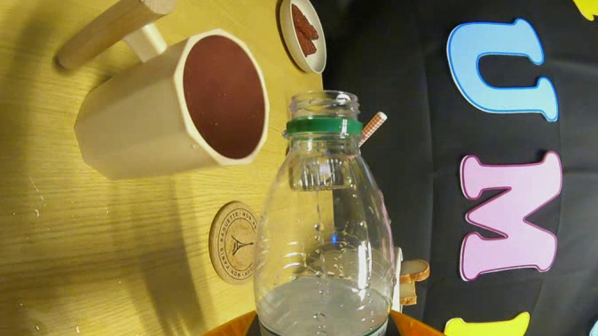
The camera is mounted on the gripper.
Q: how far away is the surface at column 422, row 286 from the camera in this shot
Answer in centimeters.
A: It's 63.3 centimetres away.
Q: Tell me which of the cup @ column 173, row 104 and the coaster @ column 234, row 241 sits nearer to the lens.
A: The nearer one is the cup.
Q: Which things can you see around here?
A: A clear bottle, a handled mug, a round coaster, a small white dish and colourful letters.
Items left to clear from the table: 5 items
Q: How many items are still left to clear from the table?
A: There are 5 items left to clear from the table.
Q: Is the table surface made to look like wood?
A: Yes, it has a wood-grain look.
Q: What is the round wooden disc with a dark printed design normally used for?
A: It is normally used to rest a drink on so the table stays clean and dry.
